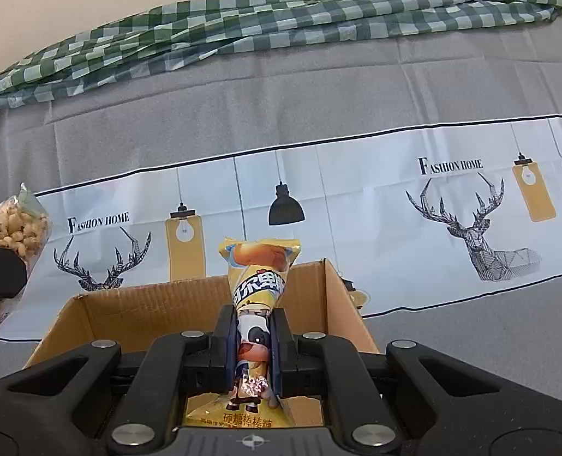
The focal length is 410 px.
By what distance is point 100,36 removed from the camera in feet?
2.31

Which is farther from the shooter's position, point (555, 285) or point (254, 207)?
point (254, 207)

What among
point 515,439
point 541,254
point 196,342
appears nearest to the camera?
point 515,439

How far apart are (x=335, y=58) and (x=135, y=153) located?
379 mm

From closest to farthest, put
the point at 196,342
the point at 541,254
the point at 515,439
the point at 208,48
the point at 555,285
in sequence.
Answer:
the point at 515,439
the point at 196,342
the point at 555,285
the point at 541,254
the point at 208,48

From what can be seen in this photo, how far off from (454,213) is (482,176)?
0.09 m

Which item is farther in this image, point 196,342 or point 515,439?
point 196,342

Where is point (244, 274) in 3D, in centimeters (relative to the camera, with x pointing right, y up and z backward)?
(-1.3, -1.7, -14.5)

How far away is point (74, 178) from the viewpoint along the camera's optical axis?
2.121 feet

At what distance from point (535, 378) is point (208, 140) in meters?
0.58

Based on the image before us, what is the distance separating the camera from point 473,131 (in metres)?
0.65

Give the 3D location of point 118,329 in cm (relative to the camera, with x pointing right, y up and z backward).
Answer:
(-17.9, -11.4, -41.7)

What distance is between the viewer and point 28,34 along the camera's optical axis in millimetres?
714

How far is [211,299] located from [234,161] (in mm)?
304

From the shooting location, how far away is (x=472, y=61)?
66.1 cm

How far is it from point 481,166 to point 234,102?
17.15 inches

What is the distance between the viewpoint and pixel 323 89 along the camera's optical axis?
65.4 centimetres

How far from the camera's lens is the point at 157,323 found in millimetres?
418

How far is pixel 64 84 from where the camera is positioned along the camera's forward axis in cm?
60.6

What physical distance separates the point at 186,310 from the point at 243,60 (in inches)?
17.18

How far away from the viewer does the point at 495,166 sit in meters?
0.64

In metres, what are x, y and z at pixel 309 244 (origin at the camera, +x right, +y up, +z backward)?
(0.045, -0.026, -0.639)

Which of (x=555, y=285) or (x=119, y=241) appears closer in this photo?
(x=555, y=285)
